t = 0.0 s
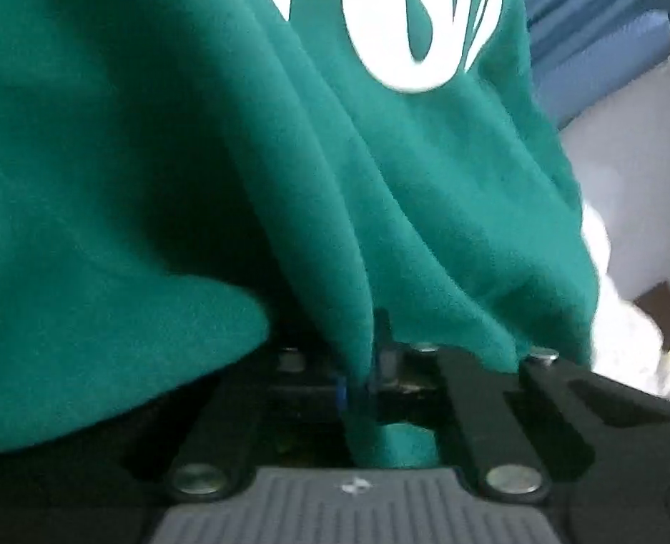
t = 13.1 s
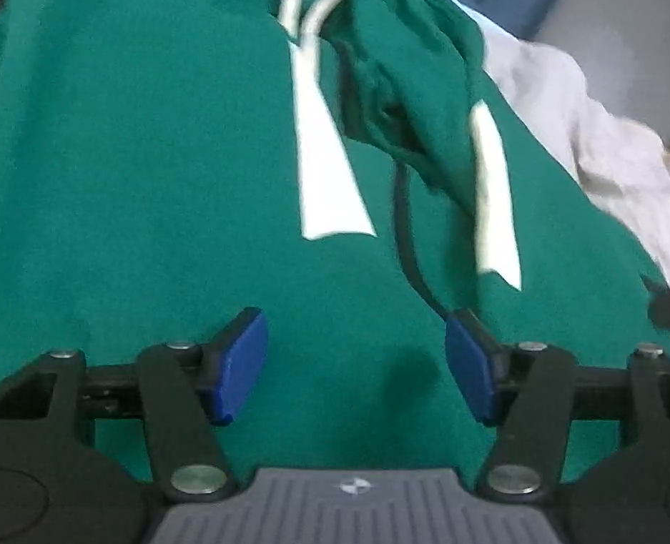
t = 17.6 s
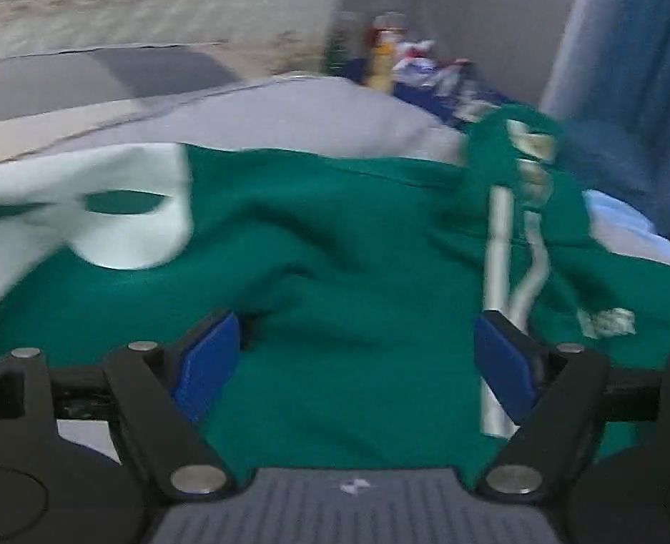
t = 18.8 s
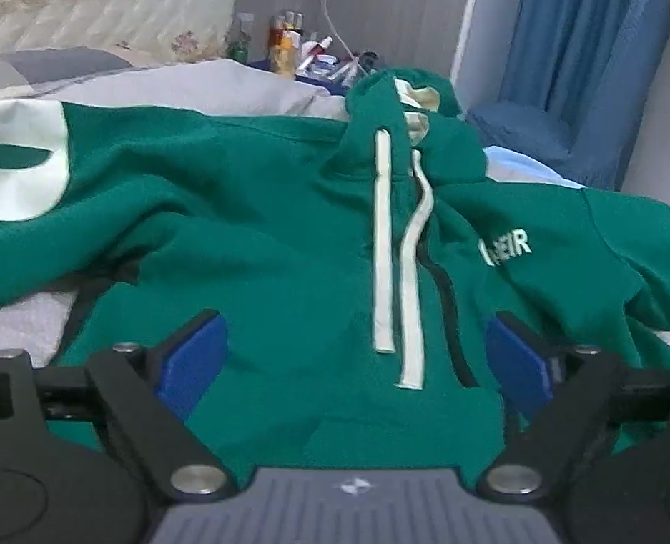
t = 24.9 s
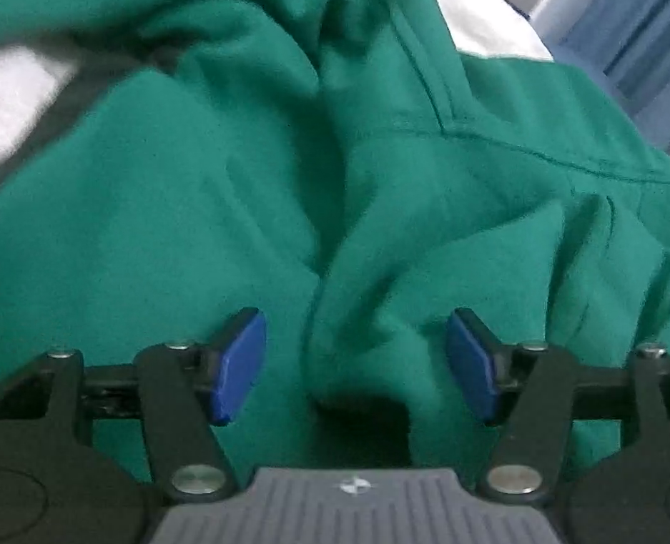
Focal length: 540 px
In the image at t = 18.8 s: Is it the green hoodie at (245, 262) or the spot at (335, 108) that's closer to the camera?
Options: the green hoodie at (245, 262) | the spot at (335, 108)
the green hoodie at (245, 262)
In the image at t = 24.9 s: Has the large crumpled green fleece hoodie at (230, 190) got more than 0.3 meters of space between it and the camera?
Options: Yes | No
No
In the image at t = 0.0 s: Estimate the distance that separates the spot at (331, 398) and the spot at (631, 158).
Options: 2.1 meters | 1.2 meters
2.1 meters
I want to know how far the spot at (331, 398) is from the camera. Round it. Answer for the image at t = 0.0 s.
0.1 meters
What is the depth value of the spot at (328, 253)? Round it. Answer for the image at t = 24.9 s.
0.2 meters
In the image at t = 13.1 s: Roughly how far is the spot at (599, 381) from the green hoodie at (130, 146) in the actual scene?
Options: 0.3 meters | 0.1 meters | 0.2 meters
0.2 meters
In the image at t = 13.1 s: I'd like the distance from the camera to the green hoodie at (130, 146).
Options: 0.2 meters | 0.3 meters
0.2 meters
